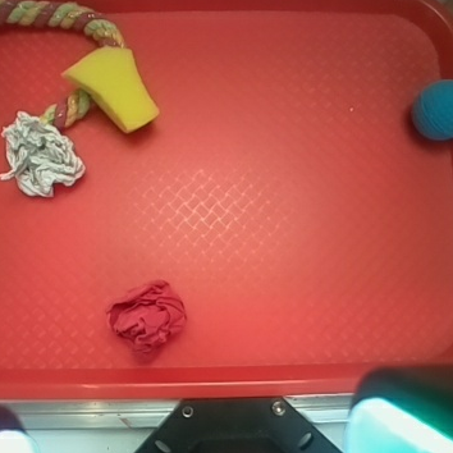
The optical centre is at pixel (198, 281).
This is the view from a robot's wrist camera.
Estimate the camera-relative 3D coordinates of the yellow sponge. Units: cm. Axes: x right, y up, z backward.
-5.4, 12.3, -27.0
